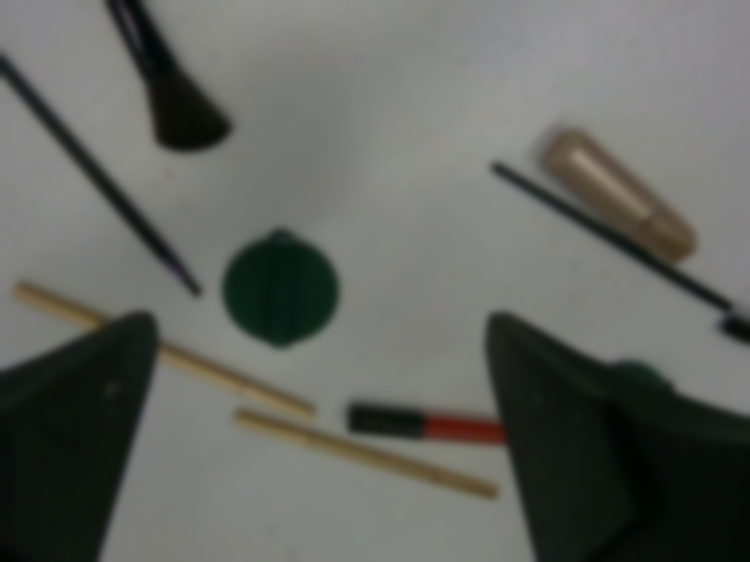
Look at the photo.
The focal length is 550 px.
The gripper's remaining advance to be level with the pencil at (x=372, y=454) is 0.023 m.
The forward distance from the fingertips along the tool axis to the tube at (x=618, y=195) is 0.087 m.
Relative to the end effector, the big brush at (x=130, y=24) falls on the left.
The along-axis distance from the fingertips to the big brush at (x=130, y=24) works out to 0.118 m.
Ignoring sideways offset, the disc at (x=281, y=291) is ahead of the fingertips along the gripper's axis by 0.067 m.
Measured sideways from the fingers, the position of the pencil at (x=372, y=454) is 0.023 m right.
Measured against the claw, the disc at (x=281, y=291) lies left.
